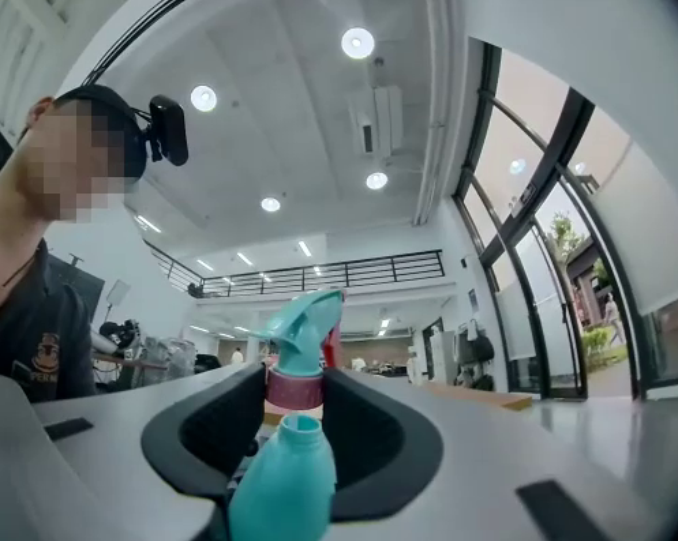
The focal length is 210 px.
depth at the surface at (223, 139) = 347 centimeters
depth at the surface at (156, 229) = 533 centimeters
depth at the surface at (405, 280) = 484 centimeters
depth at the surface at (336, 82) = 288 centimeters
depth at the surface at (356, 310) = 512 centimeters
